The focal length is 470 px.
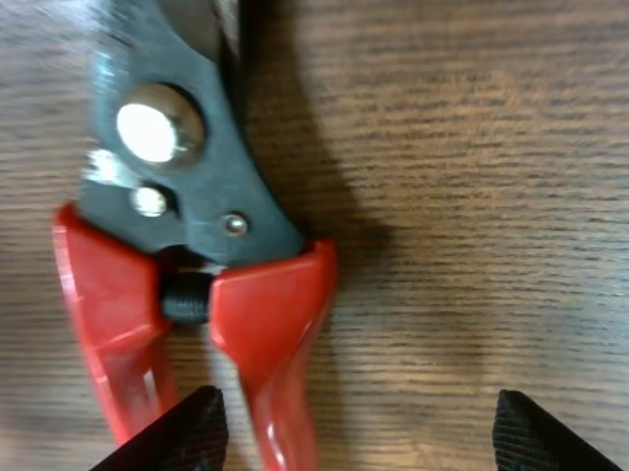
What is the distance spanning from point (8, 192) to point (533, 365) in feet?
0.386

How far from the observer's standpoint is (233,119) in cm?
7.1

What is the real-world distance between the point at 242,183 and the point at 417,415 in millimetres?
72

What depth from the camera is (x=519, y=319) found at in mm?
93

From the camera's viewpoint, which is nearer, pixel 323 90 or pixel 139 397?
pixel 323 90

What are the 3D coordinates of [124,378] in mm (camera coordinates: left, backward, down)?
(38, -100, 29)

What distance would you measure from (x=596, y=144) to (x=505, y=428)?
0.175 ft

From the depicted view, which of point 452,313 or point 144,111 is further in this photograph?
point 452,313

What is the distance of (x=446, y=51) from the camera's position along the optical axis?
73mm

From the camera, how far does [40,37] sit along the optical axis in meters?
0.087

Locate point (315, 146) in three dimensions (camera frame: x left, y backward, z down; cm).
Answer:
(0.0, -8.5, -1.6)

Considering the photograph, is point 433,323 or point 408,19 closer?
point 408,19

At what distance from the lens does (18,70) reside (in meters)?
0.091

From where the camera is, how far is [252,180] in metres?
0.076

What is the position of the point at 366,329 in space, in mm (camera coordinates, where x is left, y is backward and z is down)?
(-11, -102, 20)

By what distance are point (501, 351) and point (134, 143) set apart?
0.081 meters

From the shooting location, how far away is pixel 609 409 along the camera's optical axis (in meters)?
0.099

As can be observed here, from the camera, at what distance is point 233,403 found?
0.122m

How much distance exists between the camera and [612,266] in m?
0.083

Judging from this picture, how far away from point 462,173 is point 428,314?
0.103 feet

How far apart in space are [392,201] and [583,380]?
58mm
